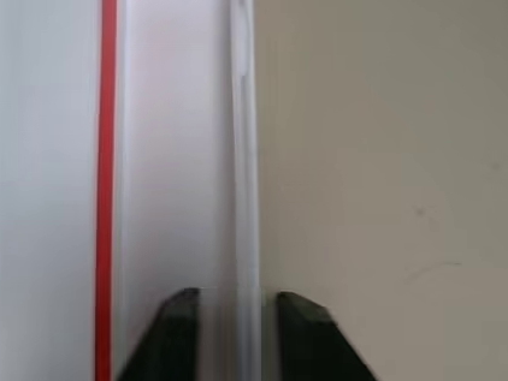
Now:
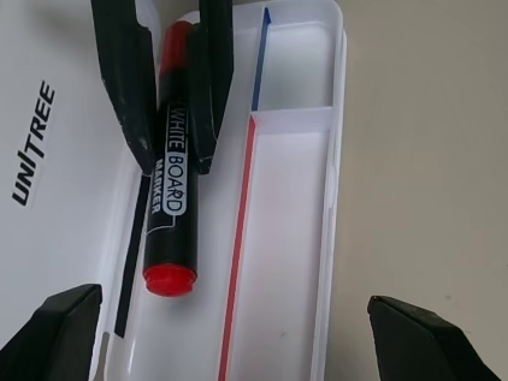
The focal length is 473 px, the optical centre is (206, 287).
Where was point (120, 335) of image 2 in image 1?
out of view
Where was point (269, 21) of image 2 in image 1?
out of view
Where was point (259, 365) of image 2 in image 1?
hidden
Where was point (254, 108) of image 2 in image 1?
out of view
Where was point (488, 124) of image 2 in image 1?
out of view
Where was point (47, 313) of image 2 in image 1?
on the gripper
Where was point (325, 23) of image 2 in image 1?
out of view
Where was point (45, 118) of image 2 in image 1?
out of view
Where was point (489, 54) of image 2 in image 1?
out of view
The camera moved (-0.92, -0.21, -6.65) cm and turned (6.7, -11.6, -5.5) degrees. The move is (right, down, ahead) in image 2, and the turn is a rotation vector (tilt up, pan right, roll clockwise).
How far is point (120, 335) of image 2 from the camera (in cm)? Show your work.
Match in image 1: out of view, so can't triangulate
Depth by eye ≈ 20.1 cm
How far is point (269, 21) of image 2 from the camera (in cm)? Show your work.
Match in image 1: out of view, so can't triangulate
Depth by eye ≈ 23.3 cm
